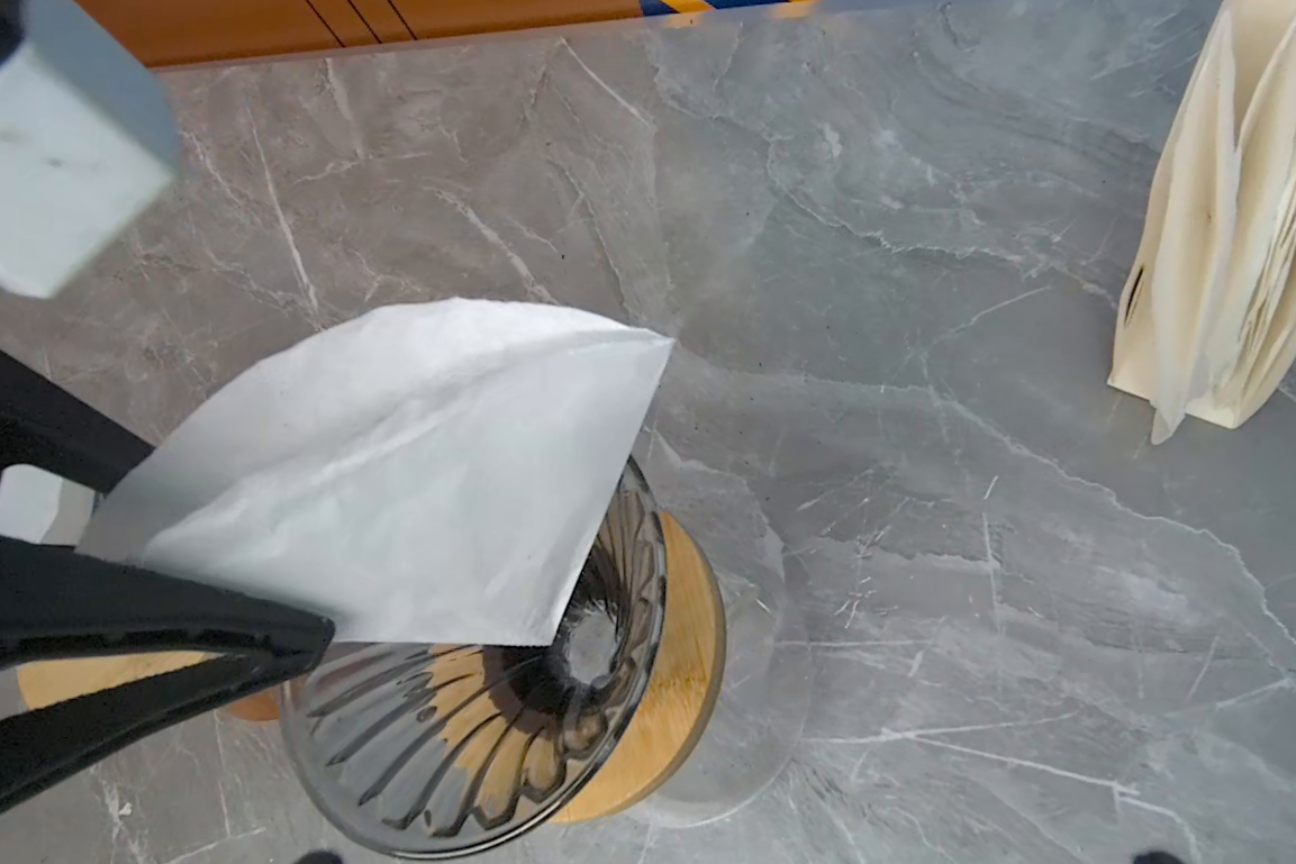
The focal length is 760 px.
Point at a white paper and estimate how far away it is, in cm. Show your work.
Position in the image: (387, 483)
Edge pixels: (219, 392), (599, 521)
Size in the image = √((599 − 219)² + (521 − 392)²) = 401 px
Physical size ≈ 8.3 cm
Distance = focal length × physical size ÷ size in the image = 760 × 8.3 ÷ 401 = 15.7 cm
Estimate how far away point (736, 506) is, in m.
0.379
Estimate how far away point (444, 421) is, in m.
0.153
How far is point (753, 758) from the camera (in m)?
0.334
